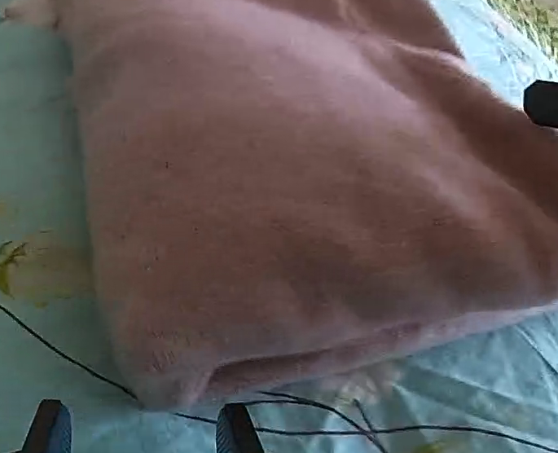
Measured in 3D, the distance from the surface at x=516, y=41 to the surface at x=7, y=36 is 64.0 centimeters.
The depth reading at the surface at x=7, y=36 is 24.6 centimeters.
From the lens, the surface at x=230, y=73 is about 19.6 centimeters away.
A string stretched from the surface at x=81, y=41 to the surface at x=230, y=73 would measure 8.5 centimeters.
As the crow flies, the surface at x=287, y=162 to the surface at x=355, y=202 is 2.6 centimeters.
